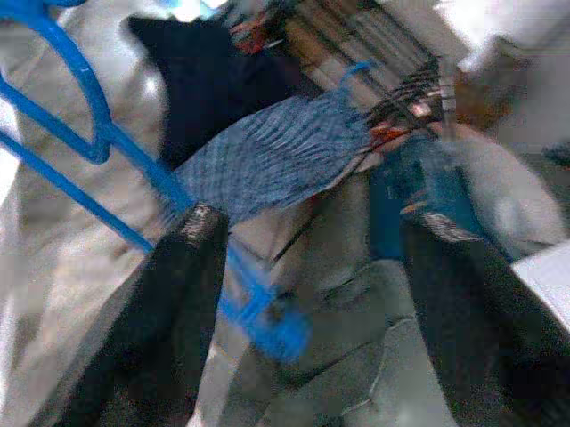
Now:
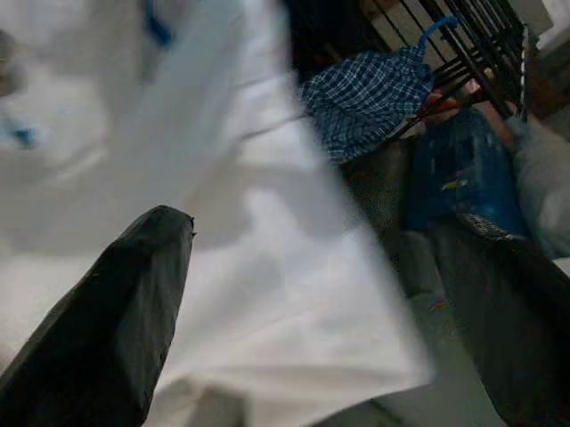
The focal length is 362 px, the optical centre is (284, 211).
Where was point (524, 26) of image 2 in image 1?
[438, 58]
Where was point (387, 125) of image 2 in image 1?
[326, 163]
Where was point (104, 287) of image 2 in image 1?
on the gripper
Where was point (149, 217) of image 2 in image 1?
on the gripper
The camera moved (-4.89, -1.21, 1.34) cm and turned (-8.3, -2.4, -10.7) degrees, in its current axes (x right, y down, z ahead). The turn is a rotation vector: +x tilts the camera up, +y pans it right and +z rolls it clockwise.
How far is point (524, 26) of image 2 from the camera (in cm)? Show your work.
Match in image 1: (438, 58)
Lens distortion: small
Corrected for the turn = (438, 58) rotated by (8.3, 2.4, 10.7) degrees = (502, 25)
Disparity in x = 502 - 524 = -22 px
Pixels from centre = 502 - 284 = 218 px
Depth = (focal length × move right - pixels from centre × move ahead) / disparity = (362 × (-4.89) - 218 × 1.34) / (-22) = (-1770.18 - 292.12) / (-22) = -2062.3 / (-22) = 93.7 cm
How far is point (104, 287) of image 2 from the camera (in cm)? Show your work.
Match in image 1: it moves with the camera, so can't triangulate
Estimated depth ≈ 6.3 cm
